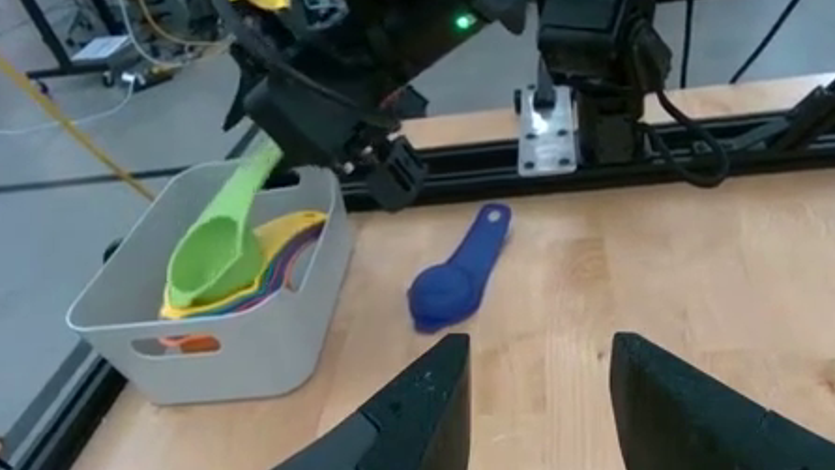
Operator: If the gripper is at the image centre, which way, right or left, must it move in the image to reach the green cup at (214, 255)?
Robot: left
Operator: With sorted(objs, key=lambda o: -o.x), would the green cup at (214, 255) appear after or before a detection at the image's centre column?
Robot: after
